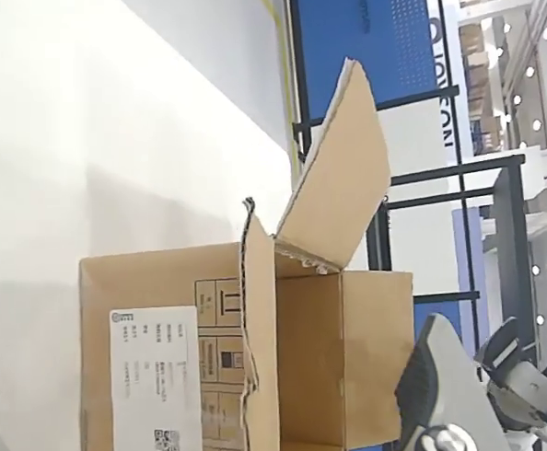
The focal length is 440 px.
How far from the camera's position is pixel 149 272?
29.1 centimetres

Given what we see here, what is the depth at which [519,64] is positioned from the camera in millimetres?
5608

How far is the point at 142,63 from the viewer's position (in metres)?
0.465

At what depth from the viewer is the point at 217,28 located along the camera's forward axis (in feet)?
7.883

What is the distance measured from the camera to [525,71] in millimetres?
5597

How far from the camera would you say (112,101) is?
403 millimetres

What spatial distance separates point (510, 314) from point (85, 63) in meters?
1.167

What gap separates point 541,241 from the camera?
5.947 metres

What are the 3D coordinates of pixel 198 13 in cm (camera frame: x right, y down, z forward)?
(-35.7, -99.1, 220.5)

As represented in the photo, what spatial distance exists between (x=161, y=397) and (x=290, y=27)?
388.6cm

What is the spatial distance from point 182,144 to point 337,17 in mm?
3543

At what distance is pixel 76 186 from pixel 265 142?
0.543 meters

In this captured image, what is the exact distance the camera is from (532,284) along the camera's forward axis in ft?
3.605

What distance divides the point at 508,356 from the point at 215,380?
0.382 m

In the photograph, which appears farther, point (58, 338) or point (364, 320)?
point (364, 320)

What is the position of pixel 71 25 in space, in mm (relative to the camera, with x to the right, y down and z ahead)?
(-165, -164, 367)

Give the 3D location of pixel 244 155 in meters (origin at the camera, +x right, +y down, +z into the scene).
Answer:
(-0.047, -0.110, 0.724)

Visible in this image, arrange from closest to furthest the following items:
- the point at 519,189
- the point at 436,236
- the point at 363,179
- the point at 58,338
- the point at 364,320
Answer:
the point at 58,338, the point at 363,179, the point at 364,320, the point at 519,189, the point at 436,236

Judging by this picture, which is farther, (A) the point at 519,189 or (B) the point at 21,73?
(A) the point at 519,189

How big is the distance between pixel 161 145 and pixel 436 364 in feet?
1.355

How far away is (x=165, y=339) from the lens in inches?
10.78

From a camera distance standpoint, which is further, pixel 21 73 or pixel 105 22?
pixel 105 22

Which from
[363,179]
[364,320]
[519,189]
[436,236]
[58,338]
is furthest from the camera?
[436,236]
